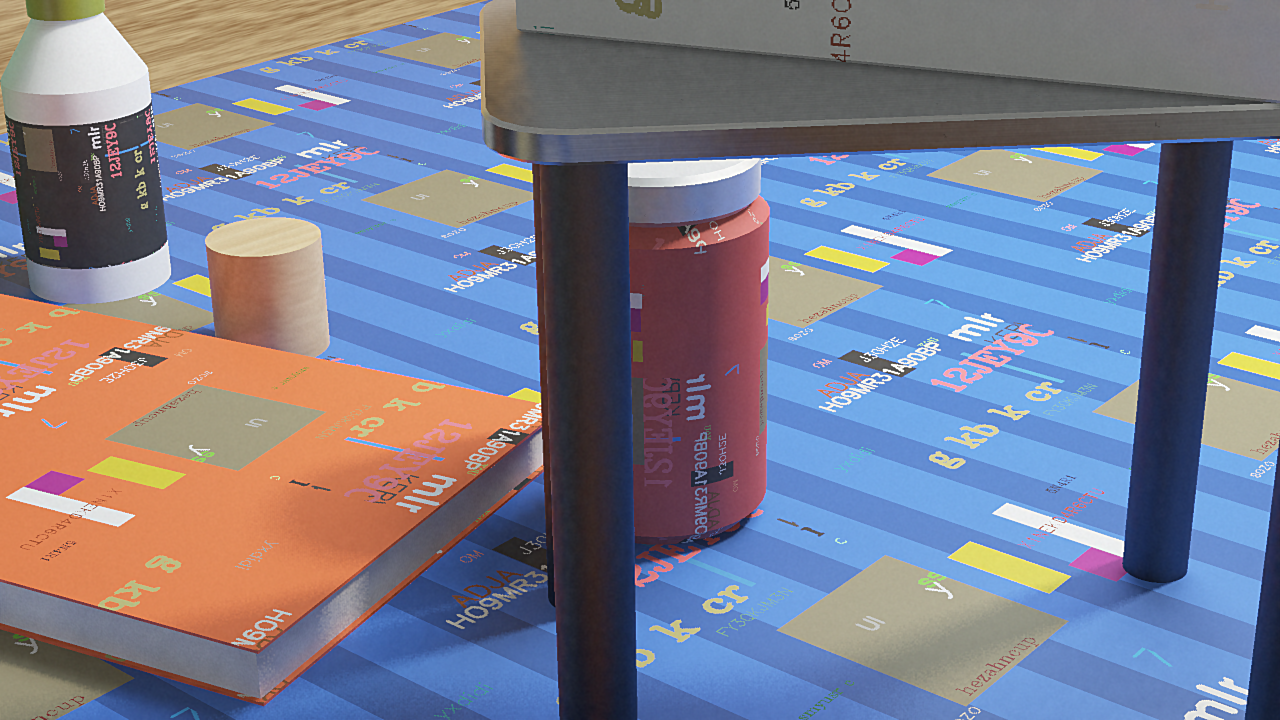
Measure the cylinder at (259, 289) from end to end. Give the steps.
True size ≈ 4.2 cm
Edge pixels: (211, 294), (324, 284)
Size in the image = √((324 − 211)² + (294 − 284)²) = 113 px
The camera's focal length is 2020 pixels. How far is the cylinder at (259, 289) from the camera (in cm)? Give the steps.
Depth = focal length × true size / size in the image = 2020 × 4.2 / 113 = 75.1 cm
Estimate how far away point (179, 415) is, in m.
0.677
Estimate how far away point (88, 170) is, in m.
0.797
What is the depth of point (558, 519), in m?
0.467
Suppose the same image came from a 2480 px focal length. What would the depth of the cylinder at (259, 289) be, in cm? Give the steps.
Depth = focal length × true size / size in the image = 2480 × 4.2 / 113 = 92.2 cm
